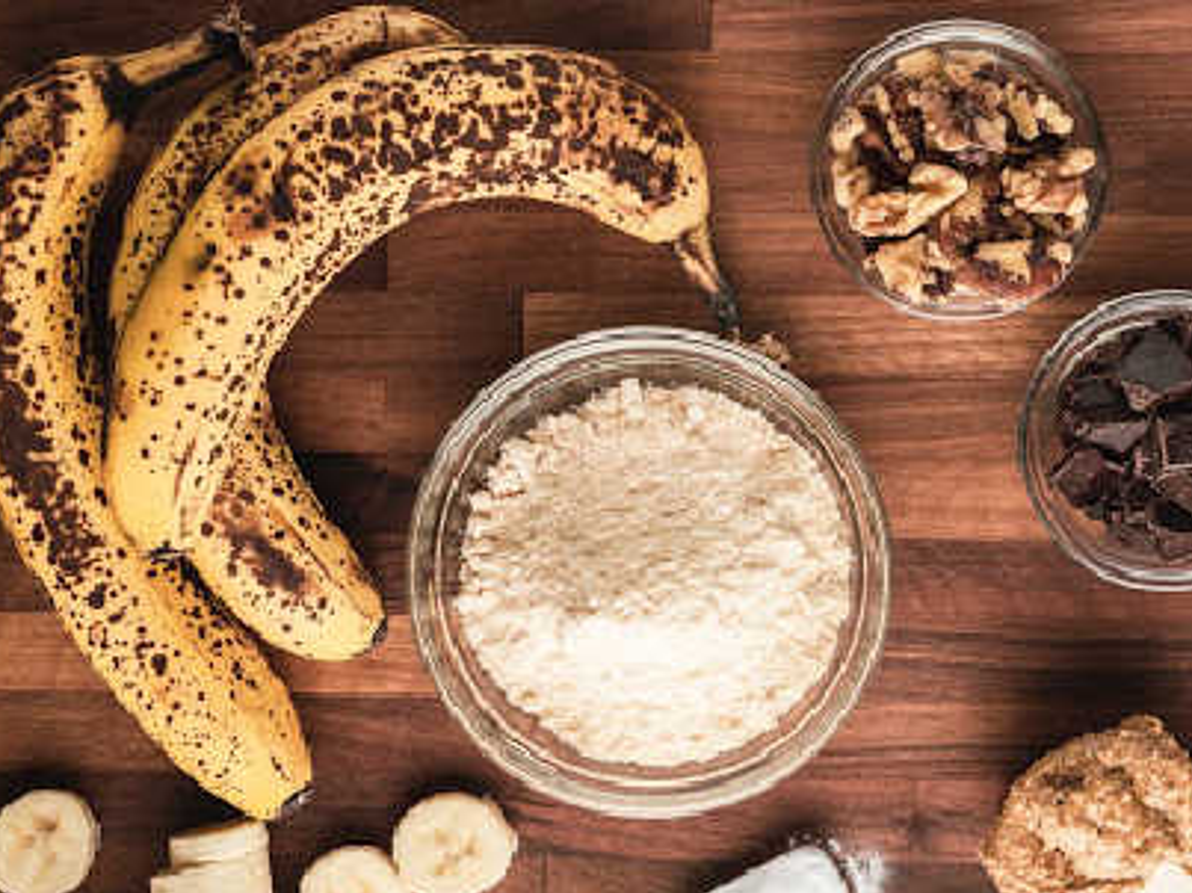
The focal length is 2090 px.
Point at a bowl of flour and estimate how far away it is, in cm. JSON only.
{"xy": [646, 572], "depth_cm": 51.8}
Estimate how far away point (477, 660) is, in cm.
55.2
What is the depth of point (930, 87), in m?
0.538
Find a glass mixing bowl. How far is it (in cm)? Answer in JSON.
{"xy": [563, 394], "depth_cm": 56.4}
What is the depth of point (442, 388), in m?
0.573
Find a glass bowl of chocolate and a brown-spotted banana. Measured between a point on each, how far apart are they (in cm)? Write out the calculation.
Glass bowl of chocolate: pixel (1169, 442), depth ≈ 52.6 cm
Brown-spotted banana: pixel (60, 424), depth ≈ 51.1 cm
Difference in the image plane ≈ 27.3 cm
Depth difference = 52.6 - 51.1 = 1.5 cm
Total distance = sqrt(difference in the image plane^2 + depth difference^2) = sqrt(27.3^2 + 1.5^2) = 27.3 cm
